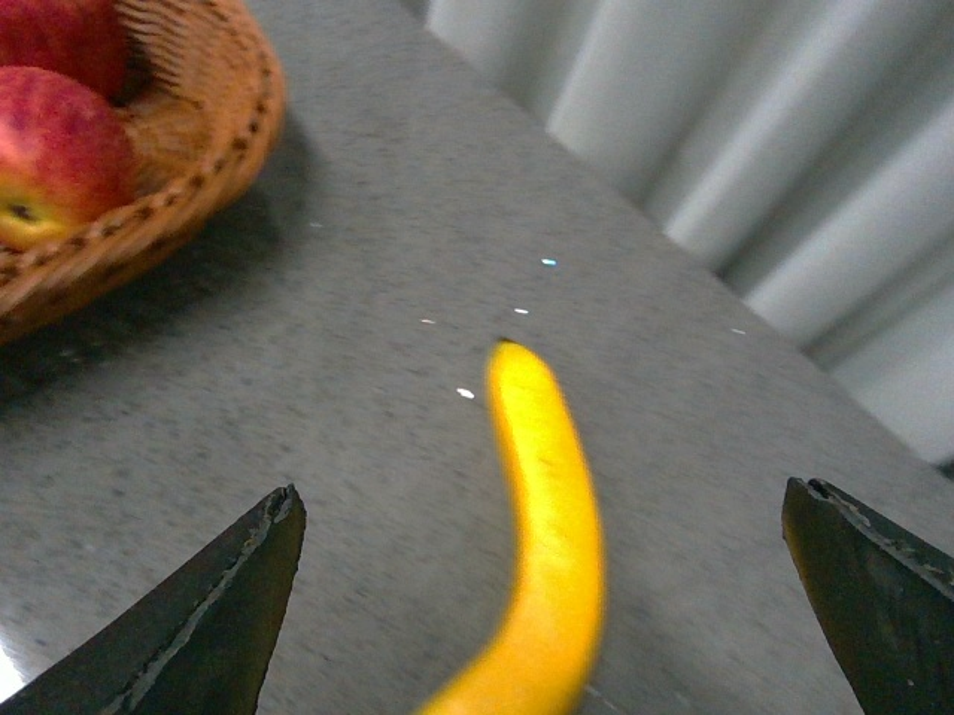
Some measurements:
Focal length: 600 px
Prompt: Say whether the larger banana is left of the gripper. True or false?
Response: False.

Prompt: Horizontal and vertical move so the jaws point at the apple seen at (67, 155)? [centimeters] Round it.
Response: 16 cm left and 3 cm up.

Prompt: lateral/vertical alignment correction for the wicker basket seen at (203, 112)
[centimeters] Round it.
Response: 16 cm left and 3 cm up.

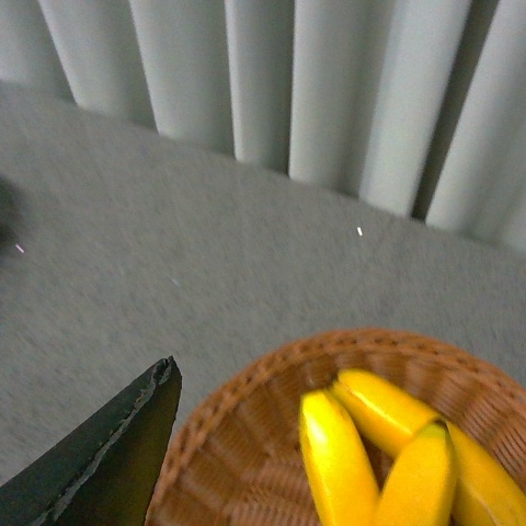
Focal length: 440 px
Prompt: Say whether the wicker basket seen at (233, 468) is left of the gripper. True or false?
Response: True.

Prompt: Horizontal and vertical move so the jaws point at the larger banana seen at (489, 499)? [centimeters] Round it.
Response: 10 cm right and 17 cm down.

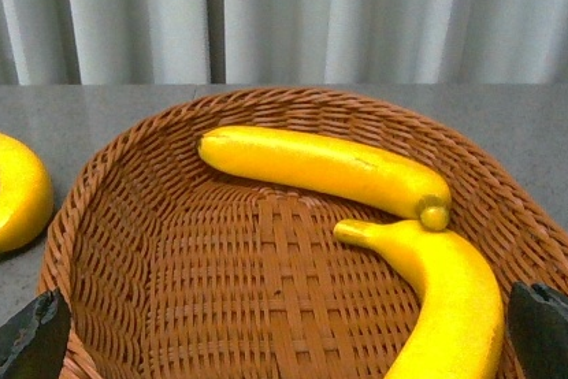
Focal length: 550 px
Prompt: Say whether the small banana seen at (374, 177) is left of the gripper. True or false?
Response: False.

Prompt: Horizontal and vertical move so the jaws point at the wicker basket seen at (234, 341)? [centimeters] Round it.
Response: 0 cm left and 15 cm down.

